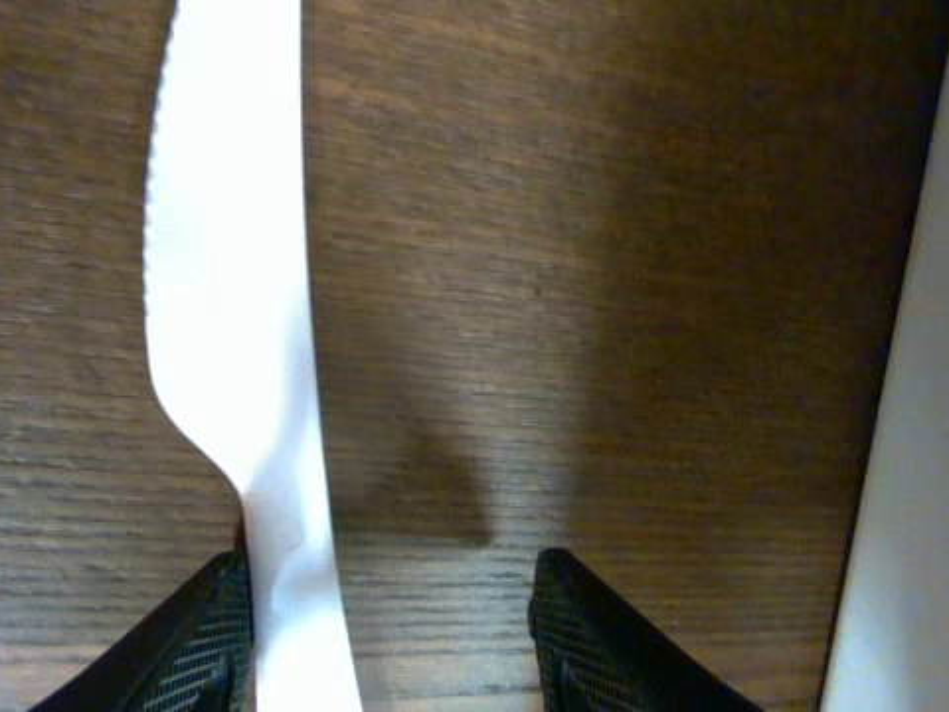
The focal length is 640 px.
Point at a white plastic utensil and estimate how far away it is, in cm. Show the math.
Position in the image: (226, 234)
Edge pixels: (151, 365), (311, 351)
Apparent size = √((311 - 151)² + (365 - 351)²) = 161 px
Actual size ≈ 2.3 cm
Depth = focal length × actual size / apparent size = 640 × 2.3 / 161 = 9.1 cm
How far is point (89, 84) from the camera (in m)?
0.08
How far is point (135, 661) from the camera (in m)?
0.06
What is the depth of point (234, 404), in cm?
9.4
